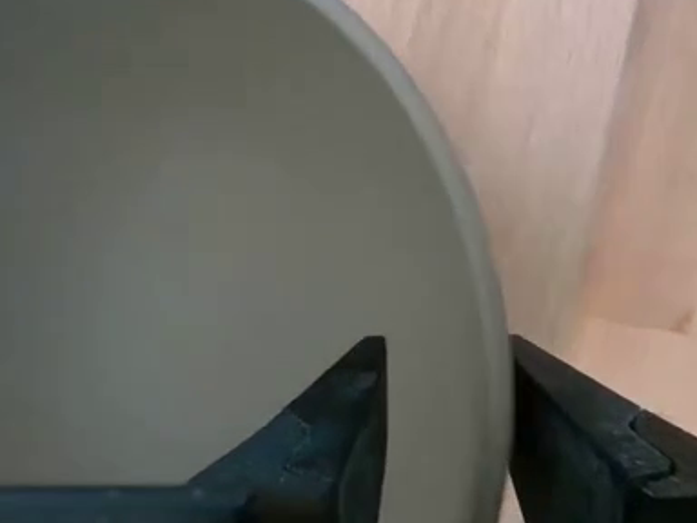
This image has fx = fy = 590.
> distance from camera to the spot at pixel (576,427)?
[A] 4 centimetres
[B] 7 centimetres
B
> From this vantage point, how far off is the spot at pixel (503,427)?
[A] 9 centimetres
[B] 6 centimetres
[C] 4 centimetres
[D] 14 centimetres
A
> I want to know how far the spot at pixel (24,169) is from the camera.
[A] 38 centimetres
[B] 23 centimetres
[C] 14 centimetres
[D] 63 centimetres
C
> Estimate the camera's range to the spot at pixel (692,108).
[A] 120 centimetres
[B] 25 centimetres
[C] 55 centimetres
B
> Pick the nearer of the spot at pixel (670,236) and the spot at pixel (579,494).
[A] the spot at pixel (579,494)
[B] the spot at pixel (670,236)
A
